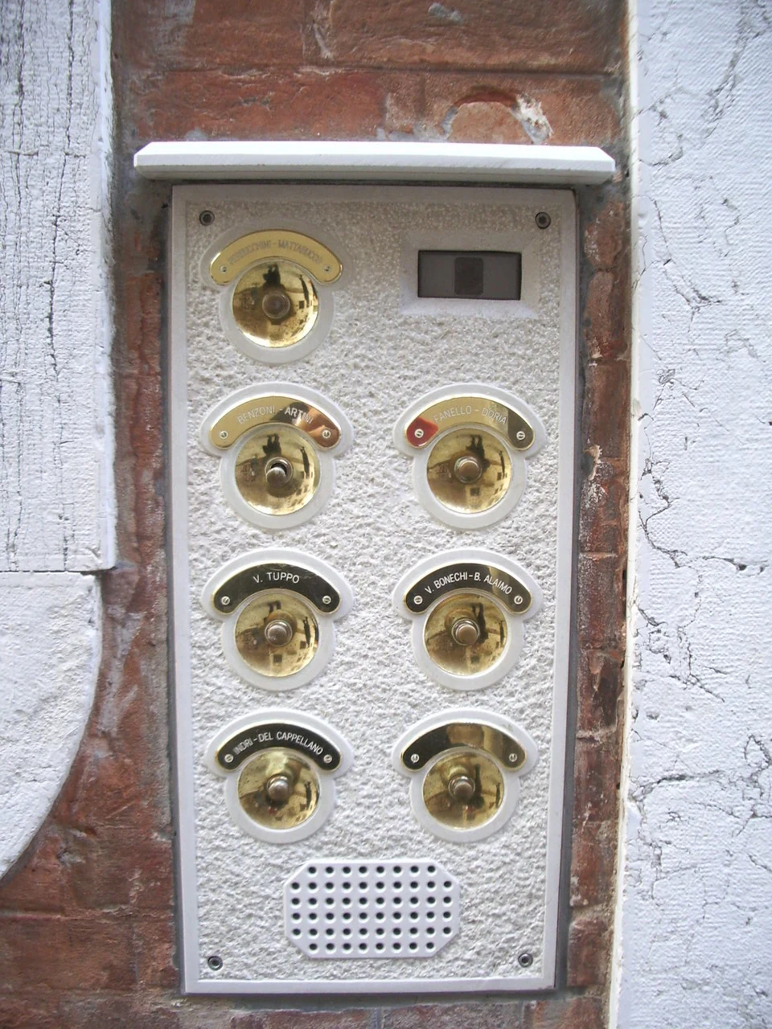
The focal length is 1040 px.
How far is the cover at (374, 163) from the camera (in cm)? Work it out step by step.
Edges: (132, 160), (615, 166)
Real span: about 30.7 cm
Apparent span = sqrt((615 - 132)^2 + (166 - 160)^2) = 483 px
Distance = focal length * real span / apparent span = 1040 * 30.7 / 483 = 66.1 cm
